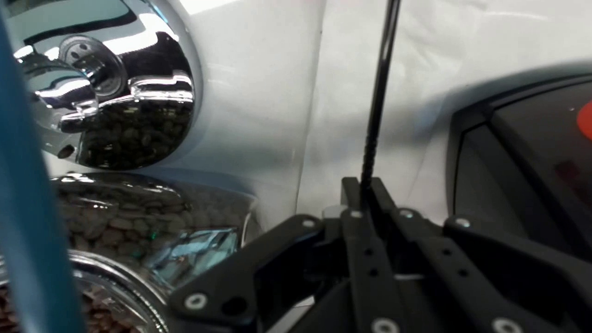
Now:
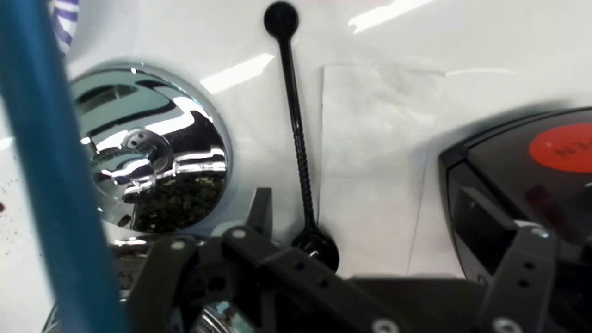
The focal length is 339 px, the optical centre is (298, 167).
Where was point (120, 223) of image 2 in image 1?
[60, 154]
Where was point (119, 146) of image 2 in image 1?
[52, 56]
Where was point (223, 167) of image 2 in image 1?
[189, 98]
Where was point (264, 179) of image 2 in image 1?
[240, 118]
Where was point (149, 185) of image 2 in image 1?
[93, 112]
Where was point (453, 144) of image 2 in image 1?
[473, 102]
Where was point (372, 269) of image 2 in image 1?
hidden
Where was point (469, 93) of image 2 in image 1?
[508, 37]
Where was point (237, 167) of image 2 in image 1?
[208, 100]
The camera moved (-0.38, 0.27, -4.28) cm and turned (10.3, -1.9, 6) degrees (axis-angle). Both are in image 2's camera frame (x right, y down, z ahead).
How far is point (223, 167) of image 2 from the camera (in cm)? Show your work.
In image 1: (189, 98)
Lens distortion: small
Corrected for the turn = (189, 98) rotated by (-10.3, 1.9, -6) degrees = (200, 171)
Disparity in x = 200 - 223 = -23 px
Pixels from centre = 200 - 298 = -98 px
Depth = (focal length * move right - pixels from centre * move ahead) / disparity = (339 * (-0.38) - (-98) * (-4.28)) / (-23) = (-128.82 - 419.44) / (-23) = -548.26 / (-23) = 23.8 cm
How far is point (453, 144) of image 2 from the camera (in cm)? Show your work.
In image 1: (473, 102)
Lens distortion: small
Corrected for the turn = (473, 102) rotated by (-10.3, 1.9, -6) degrees = (479, 145)
Disparity in x = 479 - 453 = 26 px
Pixels from centre = 479 - 298 = 181 px
Depth = (focal length * move right - pixels from centre * move ahead) / disparity = (339 * (-0.38) - 181 * (-4.28)) / 26 = (-128.82 - (-774.68)) / 26 = 645.86 / 26 = 24.8 cm
